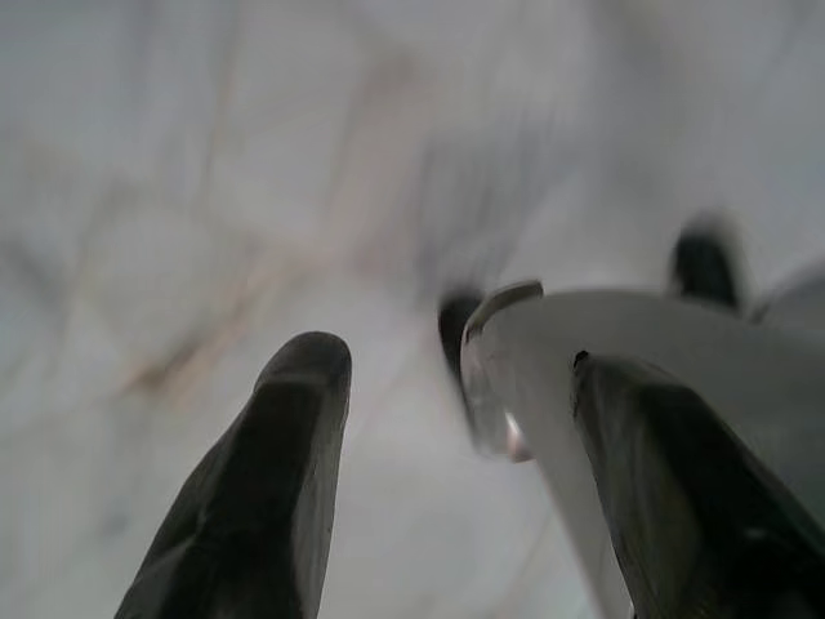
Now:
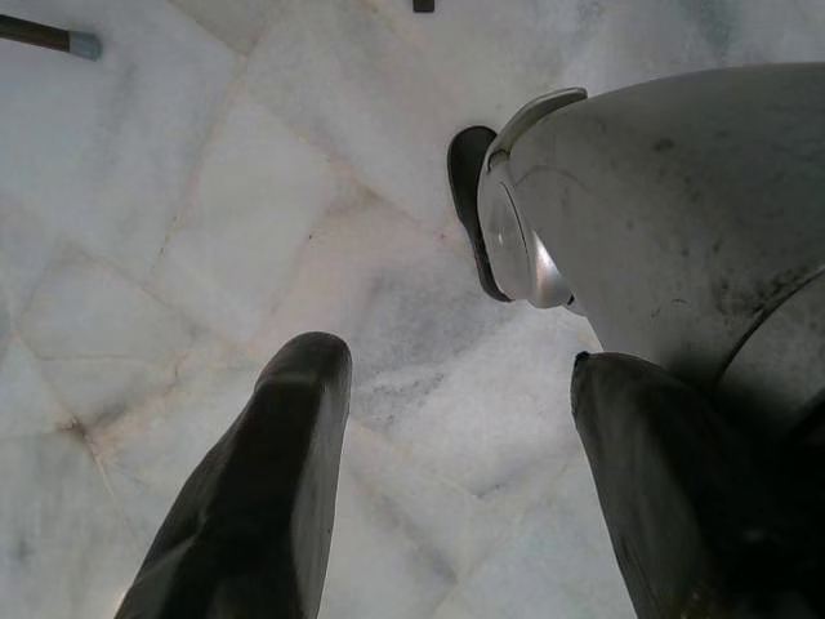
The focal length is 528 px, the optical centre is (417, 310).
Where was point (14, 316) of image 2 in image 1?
[75, 269]
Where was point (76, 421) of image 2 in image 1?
[146, 373]
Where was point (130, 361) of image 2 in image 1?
[194, 296]
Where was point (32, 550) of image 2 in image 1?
[121, 521]
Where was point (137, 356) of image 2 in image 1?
[200, 289]
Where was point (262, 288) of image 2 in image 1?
[317, 190]
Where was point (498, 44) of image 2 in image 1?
out of view
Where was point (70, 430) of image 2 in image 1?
[141, 382]
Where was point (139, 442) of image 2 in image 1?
[214, 384]
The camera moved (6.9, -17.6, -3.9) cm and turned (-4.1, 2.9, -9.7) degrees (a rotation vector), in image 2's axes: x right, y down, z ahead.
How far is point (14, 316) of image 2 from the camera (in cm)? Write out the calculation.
Match in image 1: (75, 269)
Lens distortion: small
With the camera's turn undone = (75, 269) rotated by (4.1, -2.9, 9.7) degrees = (47, 166)
Shift in y = 166 − 316 = -150 px
Pixels from centre = 166 − 310 = -144 px
Depth = (focal length × move down − pixels from centre × move ahead) ÷ shift = (528 × (-17.6) − (-144) × (-3.9)) ÷ (-150) = (-9292.8 − 561.6) ÷ (-150) = -9854.4 ÷ (-150) = 65.7 cm
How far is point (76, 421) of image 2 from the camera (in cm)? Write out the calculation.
Match in image 1: (146, 373)
Lens distortion: small
With the camera's turn undone = (146, 373) rotated by (4.1, -2.9, 9.7) degrees = (108, 286)
Shift in y = 286 − 421 = -135 px
Pixels from centre = 286 − 310 = -24 px
Depth = (focal length × move down − pixels from centre × move ahead) ÷ shift = (528 × (-17.6) − (-24) × (-3.9)) ÷ (-135) = (-9292.8 − 93.6) ÷ (-135) = -9386.4 ÷ (-135) = 69.5 cm
